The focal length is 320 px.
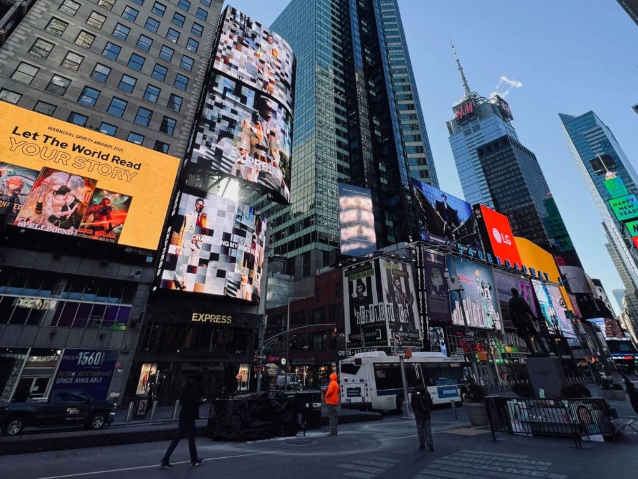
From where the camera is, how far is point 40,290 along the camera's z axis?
80.4 feet

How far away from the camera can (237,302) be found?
33.7 meters

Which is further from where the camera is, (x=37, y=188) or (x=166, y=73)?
(x=166, y=73)

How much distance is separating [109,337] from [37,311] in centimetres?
529

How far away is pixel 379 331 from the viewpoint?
4066cm

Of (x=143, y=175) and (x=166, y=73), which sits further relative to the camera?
(x=166, y=73)

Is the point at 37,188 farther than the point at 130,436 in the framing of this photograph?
Yes

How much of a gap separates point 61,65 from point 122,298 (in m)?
23.7

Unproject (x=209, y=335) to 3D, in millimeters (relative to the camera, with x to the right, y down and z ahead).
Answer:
(-10994, 9616, 31969)

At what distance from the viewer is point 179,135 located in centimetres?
3491

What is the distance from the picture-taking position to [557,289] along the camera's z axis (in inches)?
3049

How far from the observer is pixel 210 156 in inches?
1380

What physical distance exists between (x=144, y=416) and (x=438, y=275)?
135ft

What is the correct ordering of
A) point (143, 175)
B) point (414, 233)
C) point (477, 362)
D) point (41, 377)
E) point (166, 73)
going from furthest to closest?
point (414, 233)
point (477, 362)
point (166, 73)
point (143, 175)
point (41, 377)

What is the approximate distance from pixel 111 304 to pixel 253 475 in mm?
25128

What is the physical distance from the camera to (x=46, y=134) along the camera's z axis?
2605cm

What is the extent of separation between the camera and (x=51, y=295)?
2467cm

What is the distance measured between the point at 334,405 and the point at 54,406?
12.1m

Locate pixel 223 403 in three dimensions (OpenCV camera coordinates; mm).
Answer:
(-3724, 6434, 12461)

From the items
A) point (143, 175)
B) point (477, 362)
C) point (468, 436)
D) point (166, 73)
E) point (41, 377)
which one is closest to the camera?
point (468, 436)

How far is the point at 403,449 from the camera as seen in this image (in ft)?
31.4

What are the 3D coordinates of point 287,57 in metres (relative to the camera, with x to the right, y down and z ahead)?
(-5.12, -29.56, 51.75)

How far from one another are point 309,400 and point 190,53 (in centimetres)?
4300
